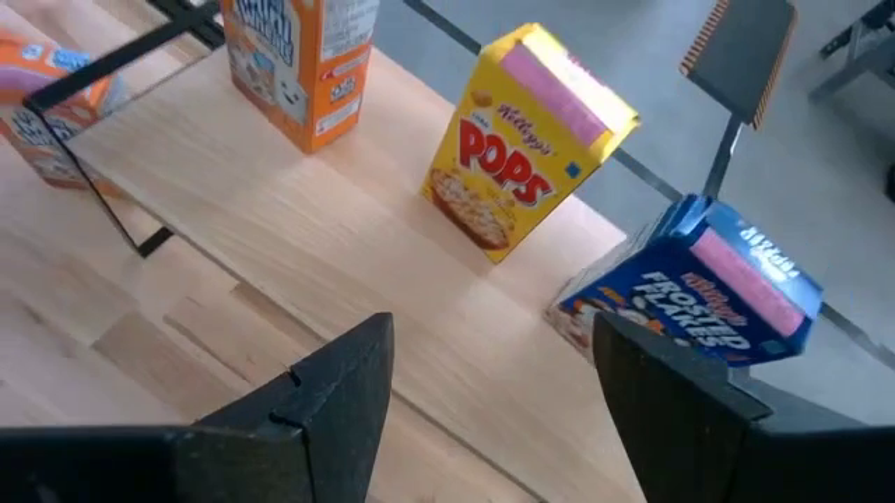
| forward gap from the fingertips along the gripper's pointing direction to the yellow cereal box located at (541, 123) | 12 centimetres |
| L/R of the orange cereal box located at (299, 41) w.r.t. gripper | Left |
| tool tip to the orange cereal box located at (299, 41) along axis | 14 centimetres |
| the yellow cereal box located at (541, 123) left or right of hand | Right |
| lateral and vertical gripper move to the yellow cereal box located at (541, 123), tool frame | 3 centimetres right, 4 centimetres up |
